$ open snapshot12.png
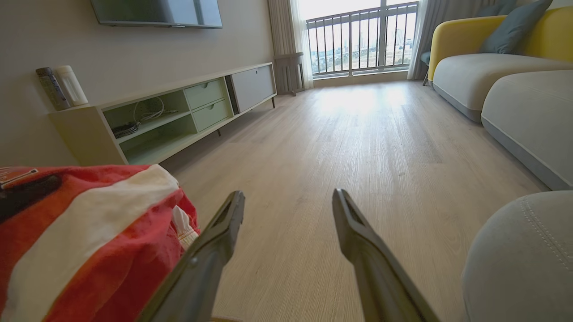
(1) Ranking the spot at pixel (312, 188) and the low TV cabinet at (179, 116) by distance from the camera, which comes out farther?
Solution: The low TV cabinet at (179, 116).
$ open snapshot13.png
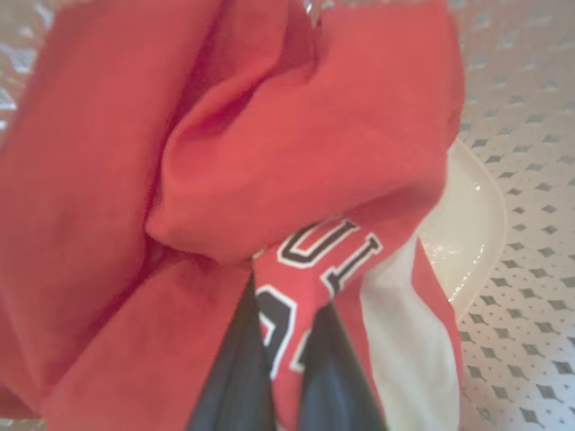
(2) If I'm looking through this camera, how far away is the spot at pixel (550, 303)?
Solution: ~13.2 cm.
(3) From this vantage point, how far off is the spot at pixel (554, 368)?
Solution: ~12.0 cm.
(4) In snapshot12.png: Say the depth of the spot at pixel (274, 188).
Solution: ~108.3 cm.
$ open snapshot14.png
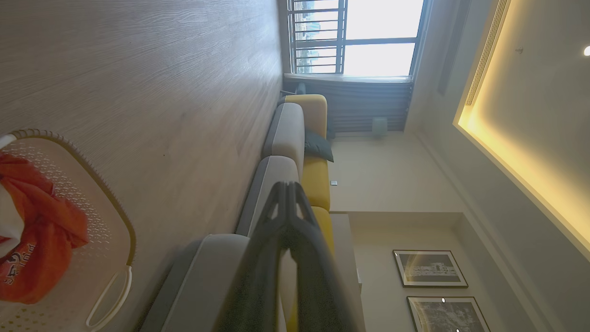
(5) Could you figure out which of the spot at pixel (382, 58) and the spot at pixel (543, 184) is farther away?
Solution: The spot at pixel (382, 58).
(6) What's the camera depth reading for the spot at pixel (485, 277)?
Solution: ~237.9 cm.
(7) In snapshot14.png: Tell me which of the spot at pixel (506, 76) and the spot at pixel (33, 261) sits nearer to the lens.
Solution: The spot at pixel (33, 261).
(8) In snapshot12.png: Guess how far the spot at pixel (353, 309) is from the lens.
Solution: ~53.8 cm.
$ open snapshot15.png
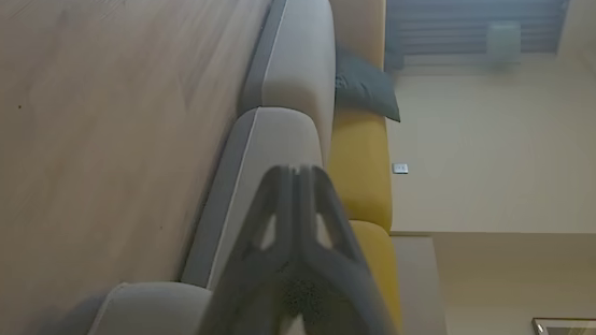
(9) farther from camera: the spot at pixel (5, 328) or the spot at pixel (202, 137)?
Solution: The spot at pixel (202, 137).
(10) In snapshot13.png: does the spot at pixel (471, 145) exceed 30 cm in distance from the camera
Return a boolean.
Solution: False
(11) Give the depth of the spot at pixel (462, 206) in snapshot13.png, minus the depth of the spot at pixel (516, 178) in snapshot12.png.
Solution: -70.8 cm.
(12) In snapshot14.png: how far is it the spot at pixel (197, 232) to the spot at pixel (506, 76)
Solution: ~369.7 cm.
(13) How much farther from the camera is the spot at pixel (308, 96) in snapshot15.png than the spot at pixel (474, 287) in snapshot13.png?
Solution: 190.0 cm.
